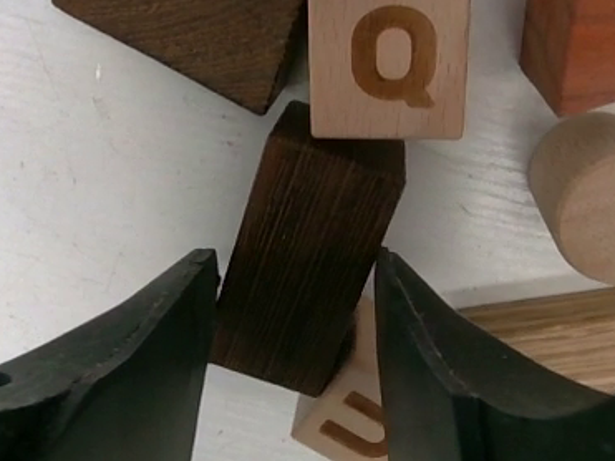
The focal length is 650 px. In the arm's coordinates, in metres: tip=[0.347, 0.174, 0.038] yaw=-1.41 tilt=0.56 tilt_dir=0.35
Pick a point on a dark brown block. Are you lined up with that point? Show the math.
Dark brown block: pixel (324, 201)
Going straight down, the gripper lands at: (294, 267)
Gap right in the picture ≈ 0.007 m
Gap up in the picture ≈ 0.020 m
Picture right, in the arm's axes = (cos(yaw), sin(yaw)) = (cos(-1.41), sin(-1.41)) = (0.160, -0.987)
Picture up, in the arm's axes = (-sin(yaw), cos(yaw)) = (0.987, 0.160)
Move = gap right × picture right + gap up × picture up = 0.007 × (0.160, -0.987) + 0.020 × (0.987, 0.160) = (0.021, -0.004) m
Goal = tip + move = (0.347, 0.174) + (0.021, -0.004) = (0.368, 0.170) m
Distance to move = √(0.021² + (-0.004)²) = 0.021 m
Lined up (within 0.02 m)? 0.021 ≥ 0.02, so no
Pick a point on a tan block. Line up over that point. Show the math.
Tan block: pixel (390, 35)
Going straight down, the gripper lands at: (294, 267)
Gap right in the picture ≈ 0.020 m
Gap up in the picture ≈ 0.054 m
Picture right, in the arm's axes = (cos(yaw), sin(yaw)) = (cos(-1.41), sin(-1.41)) = (0.160, -0.987)
Picture up, in the arm's axes = (-sin(yaw), cos(yaw)) = (0.987, 0.160)
Move = gap right × picture right + gap up × picture up = 0.020 × (0.160, -0.987) + 0.054 × (0.987, 0.160) = (0.056, -0.011) m
Goal = tip + move = (0.347, 0.174) + (0.056, -0.011) = (0.403, 0.163) m
Distance to move = √(0.056² + (-0.011)²) = 0.057 m
Already lined up (within 0.02 m)? 0.057 ≥ 0.02, so no
